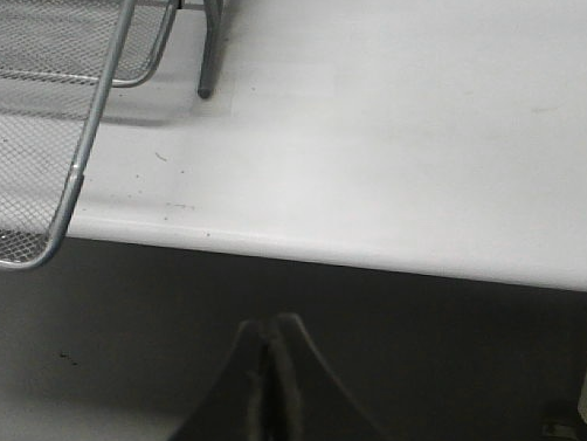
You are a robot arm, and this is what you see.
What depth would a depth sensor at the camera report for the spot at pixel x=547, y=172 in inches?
15.8 inches.
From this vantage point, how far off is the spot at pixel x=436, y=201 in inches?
15.4 inches.
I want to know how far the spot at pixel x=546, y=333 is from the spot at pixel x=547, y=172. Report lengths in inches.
30.0 inches.
